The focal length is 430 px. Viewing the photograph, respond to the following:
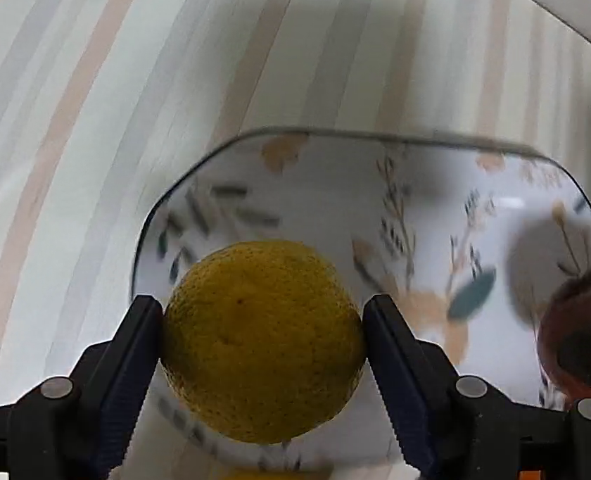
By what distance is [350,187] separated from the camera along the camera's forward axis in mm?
208

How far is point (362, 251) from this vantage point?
21.4 cm

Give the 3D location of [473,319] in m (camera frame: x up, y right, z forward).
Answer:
(-0.047, 0.101, 0.229)

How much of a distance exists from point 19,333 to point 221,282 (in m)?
0.151

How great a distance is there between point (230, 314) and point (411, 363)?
42 mm

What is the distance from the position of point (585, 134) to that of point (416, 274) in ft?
0.602

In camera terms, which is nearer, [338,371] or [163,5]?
[338,371]

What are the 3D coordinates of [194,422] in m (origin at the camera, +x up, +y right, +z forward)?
(-0.082, -0.043, 0.176)

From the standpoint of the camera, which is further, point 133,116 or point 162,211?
point 133,116

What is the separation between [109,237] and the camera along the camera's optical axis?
0.641 feet

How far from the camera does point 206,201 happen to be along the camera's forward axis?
0.187m

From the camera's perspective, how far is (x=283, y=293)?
101 mm

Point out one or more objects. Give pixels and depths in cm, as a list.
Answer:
- striped cloth (89, 50): 19.2 cm
- rough-skinned yellow citrus (262, 340): 9.7 cm
- patterned oval plate (399, 198): 21.6 cm

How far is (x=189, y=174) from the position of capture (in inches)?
6.95

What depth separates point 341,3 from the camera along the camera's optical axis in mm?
222

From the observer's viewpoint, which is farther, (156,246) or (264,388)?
(156,246)

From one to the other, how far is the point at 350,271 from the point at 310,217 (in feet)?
0.109

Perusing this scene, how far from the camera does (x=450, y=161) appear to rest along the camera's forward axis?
20.9cm
